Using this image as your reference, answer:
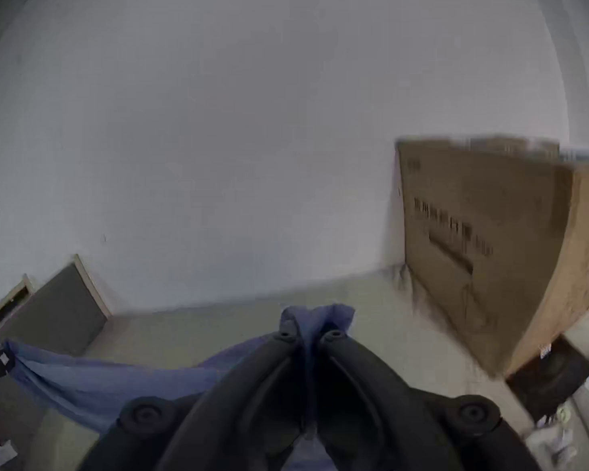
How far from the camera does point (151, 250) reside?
32.55 inches

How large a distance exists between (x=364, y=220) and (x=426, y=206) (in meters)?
0.239

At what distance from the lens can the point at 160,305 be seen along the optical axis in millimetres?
930

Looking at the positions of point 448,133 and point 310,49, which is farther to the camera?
point 448,133

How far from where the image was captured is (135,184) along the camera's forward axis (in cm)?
72.5

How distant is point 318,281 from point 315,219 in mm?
255

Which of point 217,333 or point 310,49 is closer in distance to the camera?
point 310,49

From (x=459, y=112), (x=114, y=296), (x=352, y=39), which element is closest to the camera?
(x=352, y=39)

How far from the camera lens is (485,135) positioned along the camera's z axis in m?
0.646

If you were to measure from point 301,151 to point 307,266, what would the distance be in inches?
16.47

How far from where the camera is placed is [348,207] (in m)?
0.777

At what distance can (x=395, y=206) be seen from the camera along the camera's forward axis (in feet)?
2.553

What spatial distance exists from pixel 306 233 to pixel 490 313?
619 millimetres

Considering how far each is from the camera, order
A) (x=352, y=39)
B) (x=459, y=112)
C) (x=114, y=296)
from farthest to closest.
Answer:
(x=114, y=296) > (x=459, y=112) > (x=352, y=39)

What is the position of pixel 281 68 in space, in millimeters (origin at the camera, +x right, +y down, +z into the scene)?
(-48, -530, 597)

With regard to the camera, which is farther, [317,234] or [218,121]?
[317,234]

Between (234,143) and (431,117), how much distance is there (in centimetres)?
70.0

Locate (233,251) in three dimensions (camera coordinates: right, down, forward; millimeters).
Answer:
(-228, 60, 830)

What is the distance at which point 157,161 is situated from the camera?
27.52 inches

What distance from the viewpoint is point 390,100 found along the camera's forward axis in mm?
633

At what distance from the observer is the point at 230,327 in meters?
0.748

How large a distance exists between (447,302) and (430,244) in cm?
18.4

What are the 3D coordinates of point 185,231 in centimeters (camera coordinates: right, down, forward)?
(-41.3, -1.1, 79.9)
